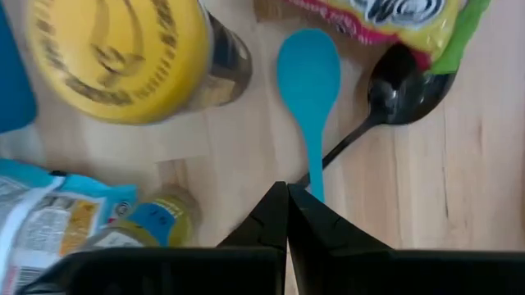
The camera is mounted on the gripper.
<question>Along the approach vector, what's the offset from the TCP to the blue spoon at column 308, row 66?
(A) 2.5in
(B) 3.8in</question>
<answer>(A) 2.5in</answer>
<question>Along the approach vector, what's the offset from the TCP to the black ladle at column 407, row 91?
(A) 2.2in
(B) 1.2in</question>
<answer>(A) 2.2in</answer>
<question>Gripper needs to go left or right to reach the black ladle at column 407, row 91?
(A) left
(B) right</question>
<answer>(B) right</answer>
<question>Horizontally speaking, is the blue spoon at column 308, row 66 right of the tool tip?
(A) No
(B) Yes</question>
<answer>(B) Yes</answer>
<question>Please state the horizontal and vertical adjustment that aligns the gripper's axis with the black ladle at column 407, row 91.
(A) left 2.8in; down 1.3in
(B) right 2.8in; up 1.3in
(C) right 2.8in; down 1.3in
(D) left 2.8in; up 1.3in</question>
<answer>(B) right 2.8in; up 1.3in</answer>
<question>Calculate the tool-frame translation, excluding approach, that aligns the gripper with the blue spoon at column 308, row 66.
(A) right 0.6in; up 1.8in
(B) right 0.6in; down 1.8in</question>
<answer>(A) right 0.6in; up 1.8in</answer>
